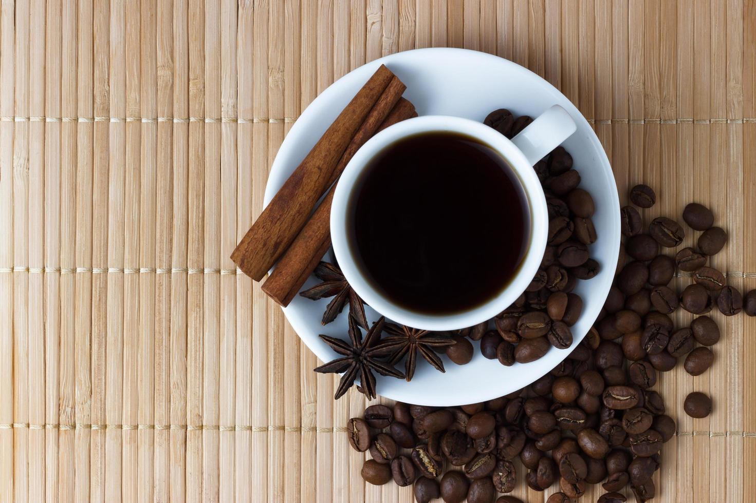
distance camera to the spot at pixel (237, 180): 0.322 m
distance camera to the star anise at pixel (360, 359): 0.293 m
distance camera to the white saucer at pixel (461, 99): 0.280 m
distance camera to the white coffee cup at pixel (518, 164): 0.249 m
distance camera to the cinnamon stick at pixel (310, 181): 0.278 m
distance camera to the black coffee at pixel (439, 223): 0.267 m
